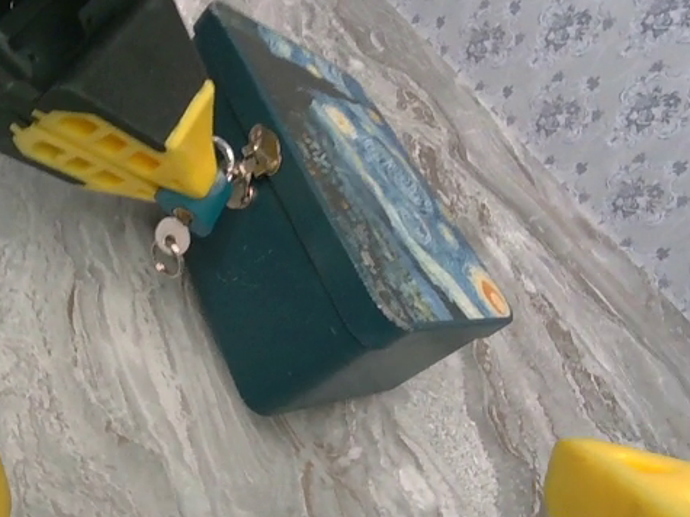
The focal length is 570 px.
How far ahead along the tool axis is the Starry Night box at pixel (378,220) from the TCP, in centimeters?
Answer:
The Starry Night box at pixel (378,220) is 14.3 centimeters ahead.
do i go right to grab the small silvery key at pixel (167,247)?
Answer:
no
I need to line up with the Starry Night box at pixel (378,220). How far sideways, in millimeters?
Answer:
41 millimeters to the right, approximately.
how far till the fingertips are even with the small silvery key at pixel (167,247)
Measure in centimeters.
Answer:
The small silvery key at pixel (167,247): 11.0 centimeters.
